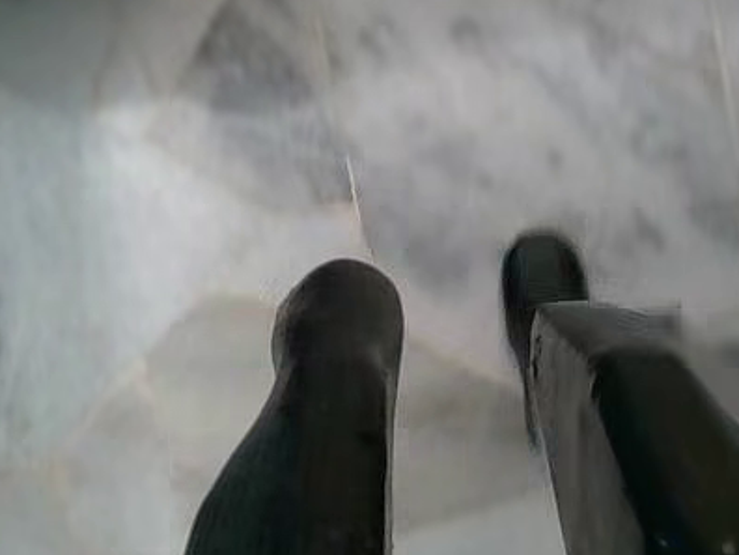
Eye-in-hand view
Query: Distance from pixel (230, 260) to pixel (200, 152), in centimeters? Return JSON.
Result: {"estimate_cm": 9.3}
Query: Depth reading at pixel (200, 152), in centimeters? Return JSON.
Result: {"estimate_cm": 64.1}
Query: Where along the depth axis is pixel (230, 260), counting from the camera, in centimeters? Return JSON.
Result: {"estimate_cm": 64.5}
Query: How far is pixel (0, 264) from pixel (644, 159), in centimeters? Return JSON.
Result: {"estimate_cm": 55.0}
Query: What's the z-distance of pixel (420, 180) from the camera, in centimeters? Return JSON.
Result: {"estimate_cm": 61.7}
Query: what depth is pixel (510, 185) at
Give it in centimeters. Return JSON.
Result: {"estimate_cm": 60.7}
Query: Distance of pixel (232, 154) relative to pixel (510, 185), in centimeters? Return JSON.
Result: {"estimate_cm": 23.0}
Query: How far is pixel (232, 154) from me, looking through this camera, in centimeters? Return JSON.
Result: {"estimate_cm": 63.7}
